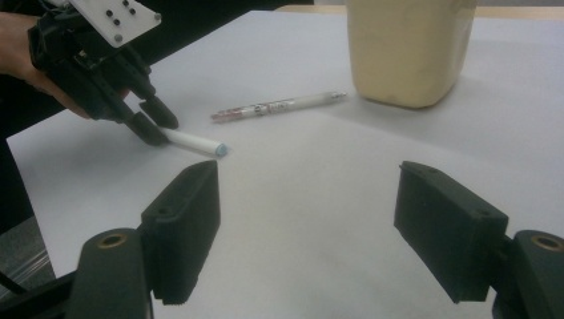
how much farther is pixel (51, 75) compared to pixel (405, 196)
about 13.7 centimetres

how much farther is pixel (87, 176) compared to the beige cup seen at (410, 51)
about 8.4 centimetres

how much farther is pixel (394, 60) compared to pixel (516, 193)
about 5.3 centimetres

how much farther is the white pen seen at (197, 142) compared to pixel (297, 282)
about 11.8 centimetres

